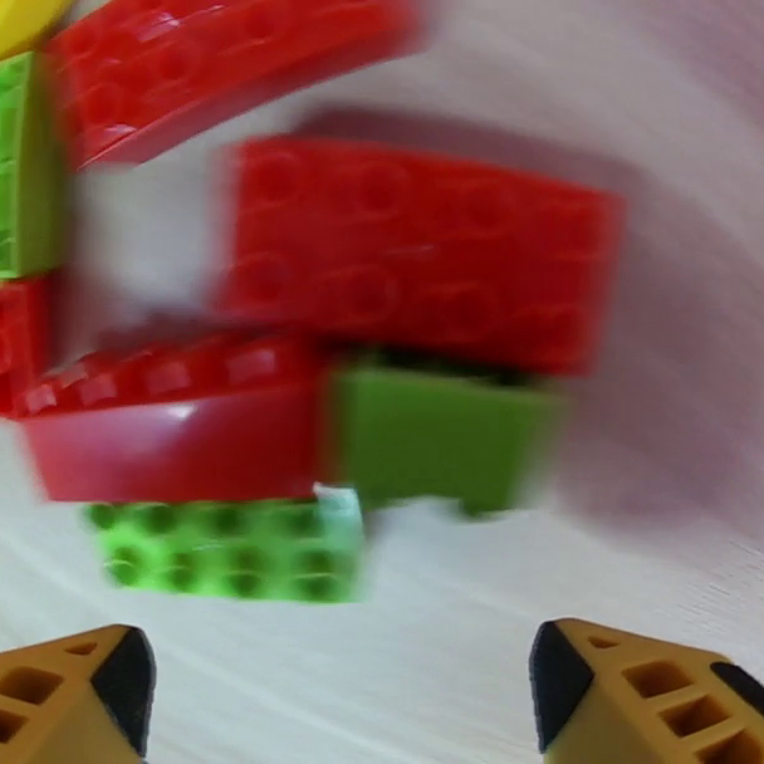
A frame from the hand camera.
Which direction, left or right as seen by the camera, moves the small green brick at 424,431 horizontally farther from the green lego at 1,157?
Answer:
right
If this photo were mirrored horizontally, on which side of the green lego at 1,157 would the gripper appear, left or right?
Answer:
left
